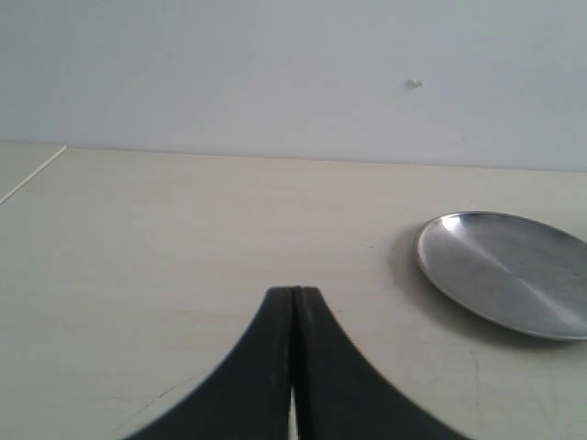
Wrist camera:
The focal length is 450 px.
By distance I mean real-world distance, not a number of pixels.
[request] Please determine how far apart the spot at pixel (221, 79) and the spot at pixel (320, 143) are. Reply in plain English.
[reply] About 17.4 cm apart.
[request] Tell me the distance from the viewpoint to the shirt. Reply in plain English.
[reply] I can't spot any shirt.
[request] I'd like the distance from the camera to the spot at pixel (197, 100). Reply in plain English.
[reply] The camera is 65.8 cm from the spot at pixel (197, 100).
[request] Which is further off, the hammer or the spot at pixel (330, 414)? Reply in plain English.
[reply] I don't see any hammer in this image.
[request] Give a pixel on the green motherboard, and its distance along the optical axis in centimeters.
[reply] This photo doesn't show any green motherboard.
